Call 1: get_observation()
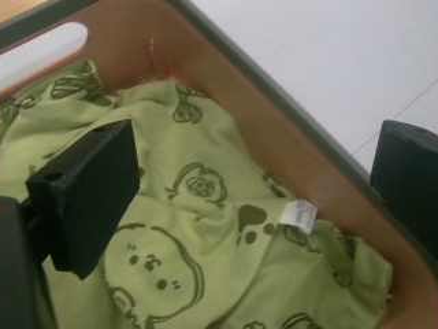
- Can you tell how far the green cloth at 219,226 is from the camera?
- About 18.6 cm.
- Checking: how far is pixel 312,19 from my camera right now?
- About 29.3 cm.
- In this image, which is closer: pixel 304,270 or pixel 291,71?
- Pixel 304,270.
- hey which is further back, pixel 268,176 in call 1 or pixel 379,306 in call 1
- Pixel 268,176 in call 1.
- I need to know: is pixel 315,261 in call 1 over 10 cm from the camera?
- Yep.
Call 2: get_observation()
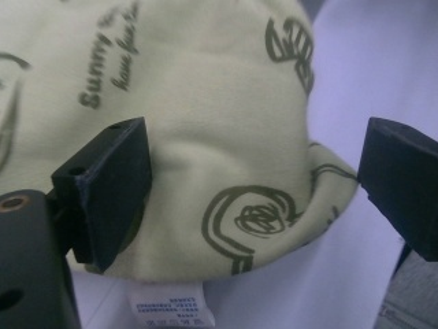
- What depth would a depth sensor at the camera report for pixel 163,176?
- About 11.8 cm.
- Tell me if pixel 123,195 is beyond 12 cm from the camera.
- Nope.
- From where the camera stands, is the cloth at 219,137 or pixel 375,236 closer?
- The cloth at 219,137.
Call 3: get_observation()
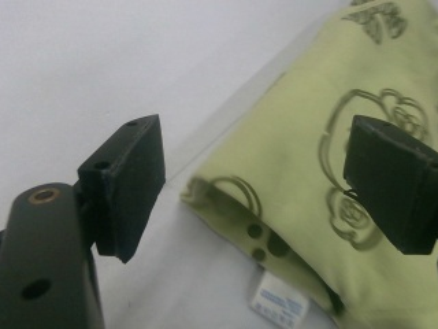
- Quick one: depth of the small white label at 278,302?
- About 14.8 cm.
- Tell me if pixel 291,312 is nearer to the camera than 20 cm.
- Yep.
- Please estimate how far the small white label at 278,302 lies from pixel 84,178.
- About 11.7 cm.
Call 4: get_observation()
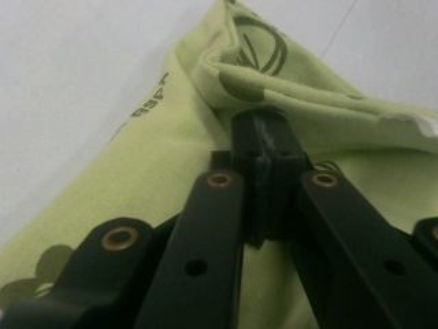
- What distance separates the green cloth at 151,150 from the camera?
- About 9.1 cm.
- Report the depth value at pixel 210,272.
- About 5.2 cm.
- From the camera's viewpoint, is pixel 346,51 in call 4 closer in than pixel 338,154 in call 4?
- Nope.
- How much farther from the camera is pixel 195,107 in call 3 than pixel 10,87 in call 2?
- 5.2 cm.
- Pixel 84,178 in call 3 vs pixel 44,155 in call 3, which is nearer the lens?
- Pixel 84,178 in call 3.
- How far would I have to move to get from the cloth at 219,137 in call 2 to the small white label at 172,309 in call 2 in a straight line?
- About 6.6 cm.
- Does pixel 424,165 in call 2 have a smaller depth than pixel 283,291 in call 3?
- Yep.
